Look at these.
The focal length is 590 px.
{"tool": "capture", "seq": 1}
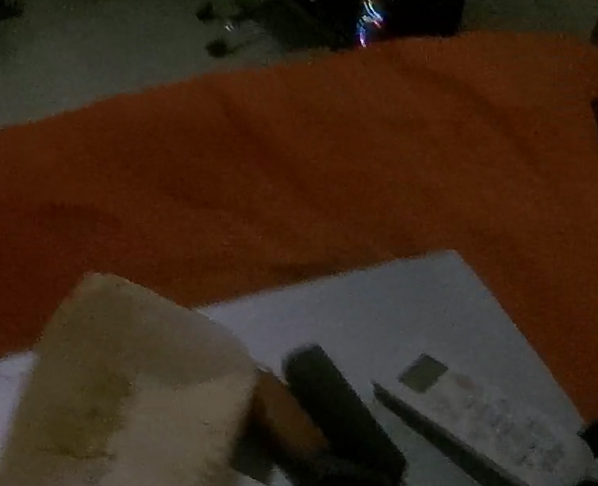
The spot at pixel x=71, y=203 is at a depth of 522 millimeters.
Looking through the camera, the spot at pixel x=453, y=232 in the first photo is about 512 millimeters away.
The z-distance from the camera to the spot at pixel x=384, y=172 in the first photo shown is 574 millimeters.
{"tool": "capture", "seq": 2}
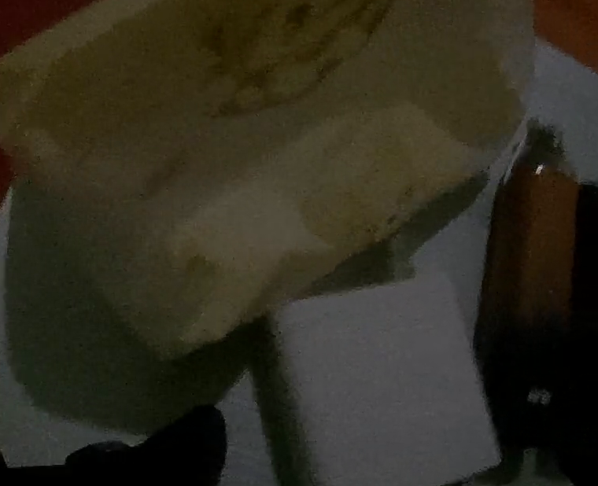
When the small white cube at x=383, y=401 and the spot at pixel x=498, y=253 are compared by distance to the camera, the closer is the small white cube at x=383, y=401.
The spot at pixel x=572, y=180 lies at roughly 199 millimeters from the camera.
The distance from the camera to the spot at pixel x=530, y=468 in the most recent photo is 184 millimeters.
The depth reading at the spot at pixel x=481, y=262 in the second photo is 203 millimeters.
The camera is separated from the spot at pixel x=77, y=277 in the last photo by 177 millimeters.
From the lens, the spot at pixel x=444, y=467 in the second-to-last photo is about 302 millimeters away.
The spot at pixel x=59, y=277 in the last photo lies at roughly 176 millimeters from the camera.
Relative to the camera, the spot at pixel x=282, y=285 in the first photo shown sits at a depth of 455 millimeters.
